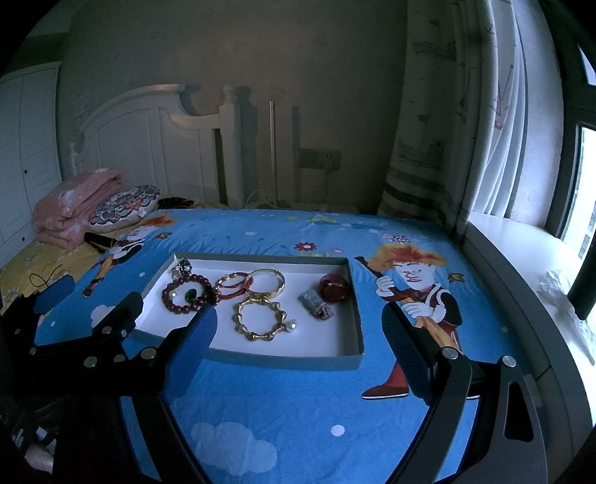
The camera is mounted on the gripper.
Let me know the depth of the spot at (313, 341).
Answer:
Around 25.3 cm
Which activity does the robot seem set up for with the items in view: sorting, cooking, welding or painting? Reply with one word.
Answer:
Sorting
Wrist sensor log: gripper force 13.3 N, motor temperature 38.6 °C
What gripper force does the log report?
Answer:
13.3 N
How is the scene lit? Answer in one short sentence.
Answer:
The room is rather dim, with daylight coming in from a window on the right.
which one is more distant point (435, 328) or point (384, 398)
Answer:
Point (435, 328)
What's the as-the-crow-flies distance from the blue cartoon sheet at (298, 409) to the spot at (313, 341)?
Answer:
Around 8.7 cm
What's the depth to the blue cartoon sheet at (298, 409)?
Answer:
Around 18.1 cm
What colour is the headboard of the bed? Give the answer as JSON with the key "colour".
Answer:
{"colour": "white"}
